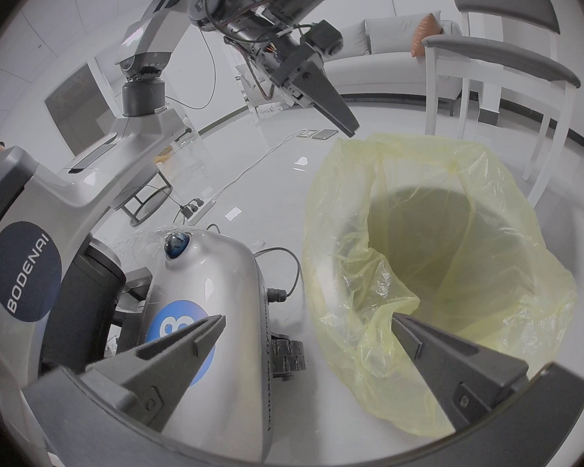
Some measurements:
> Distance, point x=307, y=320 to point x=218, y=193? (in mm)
805 millimeters
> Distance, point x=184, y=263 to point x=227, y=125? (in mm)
3281 millimeters
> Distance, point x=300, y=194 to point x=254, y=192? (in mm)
243 millimeters
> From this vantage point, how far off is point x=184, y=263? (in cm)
21.9 centimeters
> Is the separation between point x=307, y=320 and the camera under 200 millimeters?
no
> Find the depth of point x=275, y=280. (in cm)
46.2 centimeters
